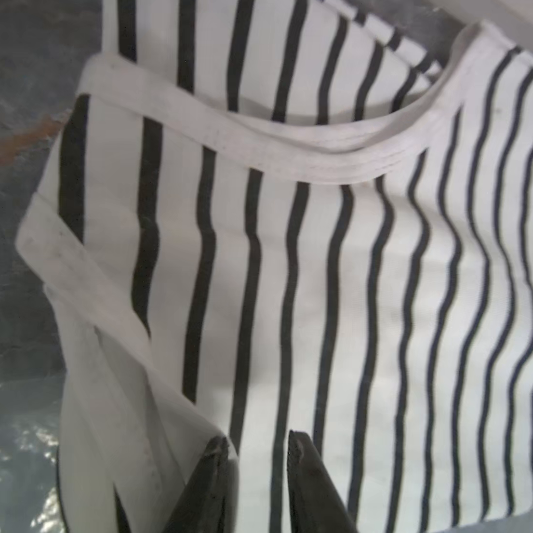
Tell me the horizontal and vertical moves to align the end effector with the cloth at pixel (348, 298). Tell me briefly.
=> Move 1.4 inches to the right and 0.9 inches up.
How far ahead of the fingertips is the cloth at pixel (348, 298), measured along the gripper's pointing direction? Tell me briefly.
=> It's 2.0 inches.
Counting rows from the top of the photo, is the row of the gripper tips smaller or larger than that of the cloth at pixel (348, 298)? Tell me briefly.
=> The row number is larger for the gripper tips.
